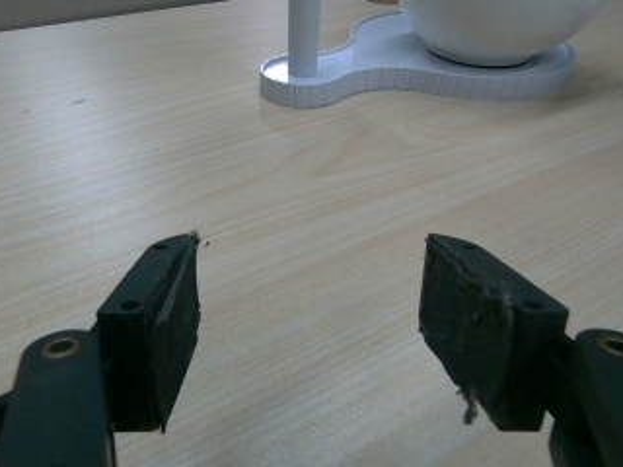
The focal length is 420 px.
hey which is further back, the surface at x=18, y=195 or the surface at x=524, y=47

The surface at x=524, y=47

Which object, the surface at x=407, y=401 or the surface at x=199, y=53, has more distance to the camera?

The surface at x=199, y=53

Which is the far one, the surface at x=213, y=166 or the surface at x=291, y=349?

The surface at x=213, y=166

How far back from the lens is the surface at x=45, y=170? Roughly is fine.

21cm

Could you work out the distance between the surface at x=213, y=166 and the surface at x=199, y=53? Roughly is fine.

18cm

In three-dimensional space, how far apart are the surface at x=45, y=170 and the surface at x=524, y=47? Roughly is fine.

30cm

